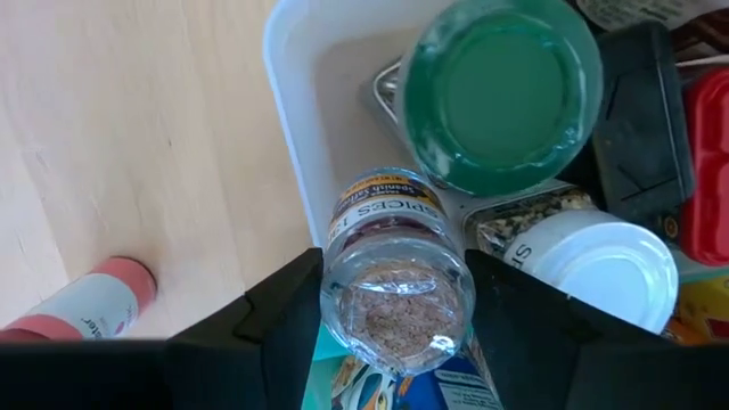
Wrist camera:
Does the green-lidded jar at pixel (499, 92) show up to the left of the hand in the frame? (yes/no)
no
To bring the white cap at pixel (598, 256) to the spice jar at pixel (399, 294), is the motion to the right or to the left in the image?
left
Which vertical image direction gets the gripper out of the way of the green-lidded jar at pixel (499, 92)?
down
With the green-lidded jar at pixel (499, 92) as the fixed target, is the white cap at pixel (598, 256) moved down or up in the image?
up
